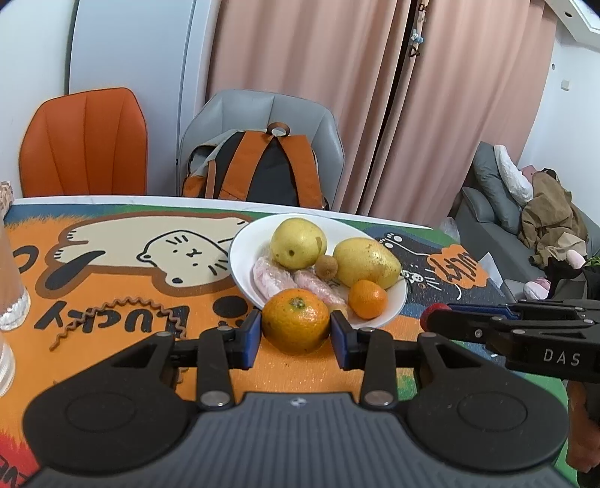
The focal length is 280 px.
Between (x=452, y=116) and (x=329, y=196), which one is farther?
(x=452, y=116)

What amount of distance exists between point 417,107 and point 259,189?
128.5 cm

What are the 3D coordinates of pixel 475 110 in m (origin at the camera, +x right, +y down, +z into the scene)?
(1.235, -0.966, 1.465)

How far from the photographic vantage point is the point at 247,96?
2.510 ft

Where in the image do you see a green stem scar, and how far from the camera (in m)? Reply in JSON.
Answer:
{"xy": [298, 302], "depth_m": 0.146}

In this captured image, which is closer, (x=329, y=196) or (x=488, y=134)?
(x=329, y=196)

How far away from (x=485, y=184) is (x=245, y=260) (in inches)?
82.79

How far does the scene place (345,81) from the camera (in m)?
1.290

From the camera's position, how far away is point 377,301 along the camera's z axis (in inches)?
10.83

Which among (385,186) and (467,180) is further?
(467,180)

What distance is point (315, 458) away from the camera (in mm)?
41

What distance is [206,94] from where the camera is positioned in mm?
1217

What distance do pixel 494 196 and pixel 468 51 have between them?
3.441 ft

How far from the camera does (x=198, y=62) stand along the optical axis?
0.768 metres

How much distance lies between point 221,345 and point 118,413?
0.156ft

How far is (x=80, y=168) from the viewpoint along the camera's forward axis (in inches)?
28.13

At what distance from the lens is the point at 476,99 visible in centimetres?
140.9

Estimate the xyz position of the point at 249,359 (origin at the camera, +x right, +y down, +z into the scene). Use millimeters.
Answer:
(-19, 44, 106)
